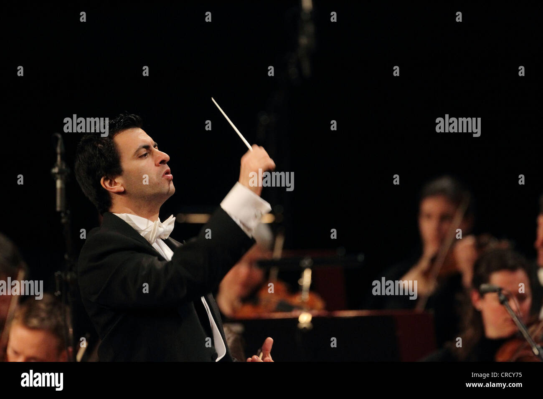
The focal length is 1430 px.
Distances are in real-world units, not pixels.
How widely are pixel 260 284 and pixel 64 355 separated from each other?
4352 mm

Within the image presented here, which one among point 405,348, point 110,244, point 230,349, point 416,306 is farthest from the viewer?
point 416,306

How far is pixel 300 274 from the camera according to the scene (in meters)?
11.5

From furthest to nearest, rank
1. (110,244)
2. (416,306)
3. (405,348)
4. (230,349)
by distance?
(416,306), (405,348), (230,349), (110,244)

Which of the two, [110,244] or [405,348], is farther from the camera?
[405,348]

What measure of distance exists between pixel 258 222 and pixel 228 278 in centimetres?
618

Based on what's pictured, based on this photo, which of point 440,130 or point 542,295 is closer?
point 542,295

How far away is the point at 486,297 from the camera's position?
7328 millimetres

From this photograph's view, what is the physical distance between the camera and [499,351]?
22.6ft

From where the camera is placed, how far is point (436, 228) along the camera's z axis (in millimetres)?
10219

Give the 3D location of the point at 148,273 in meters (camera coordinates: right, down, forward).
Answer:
(-0.30, 0.18, 3.50)

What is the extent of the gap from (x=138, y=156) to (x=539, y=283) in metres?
4.25

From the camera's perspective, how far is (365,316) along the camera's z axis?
6676 mm

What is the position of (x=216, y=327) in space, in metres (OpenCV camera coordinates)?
(-0.15, 0.36, 4.06)

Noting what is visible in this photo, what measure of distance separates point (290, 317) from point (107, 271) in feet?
9.91

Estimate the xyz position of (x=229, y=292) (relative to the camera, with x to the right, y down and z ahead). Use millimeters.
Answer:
(-288, 634, 9719)

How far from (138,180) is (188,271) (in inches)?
23.2

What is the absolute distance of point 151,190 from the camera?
3.92 m

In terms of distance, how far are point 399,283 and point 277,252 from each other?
103cm

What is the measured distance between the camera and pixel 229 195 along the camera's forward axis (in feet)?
11.7

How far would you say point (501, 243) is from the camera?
8398mm
